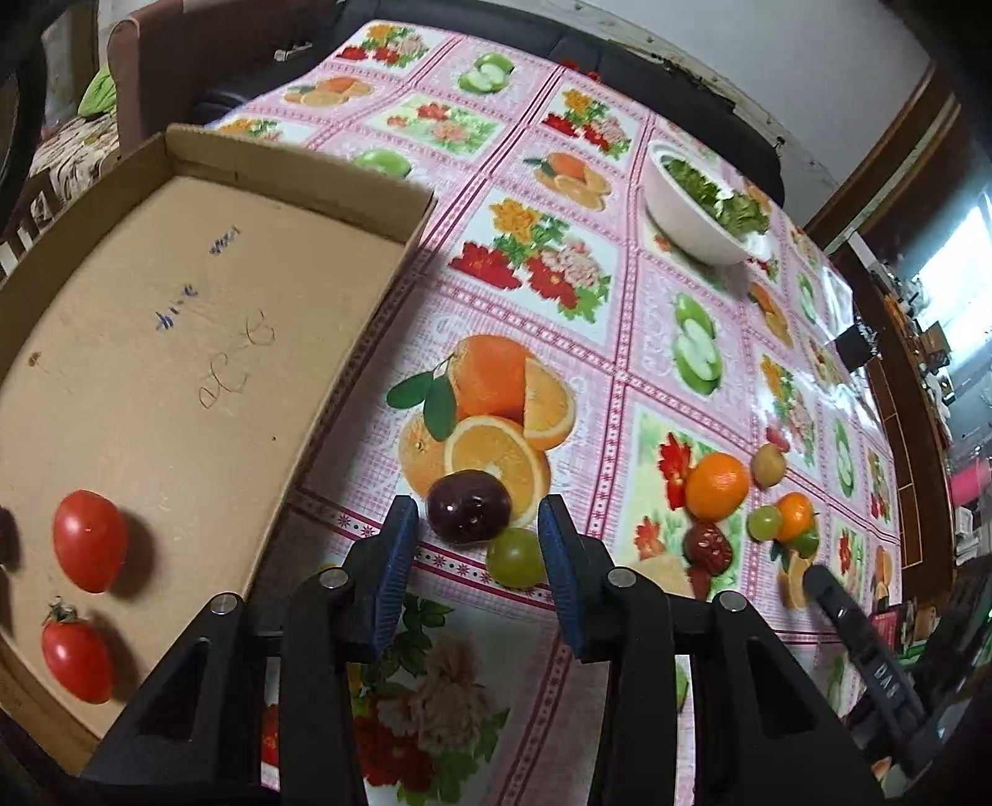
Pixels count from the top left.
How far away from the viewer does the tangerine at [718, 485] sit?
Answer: 15.3 centimeters.
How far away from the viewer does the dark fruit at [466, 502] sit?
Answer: 12.4 centimeters.
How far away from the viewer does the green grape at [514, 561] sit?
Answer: 12.4 centimeters.
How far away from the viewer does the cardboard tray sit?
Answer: 13.1 centimeters.
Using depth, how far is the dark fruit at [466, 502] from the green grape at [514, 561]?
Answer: 2.7 centimeters.
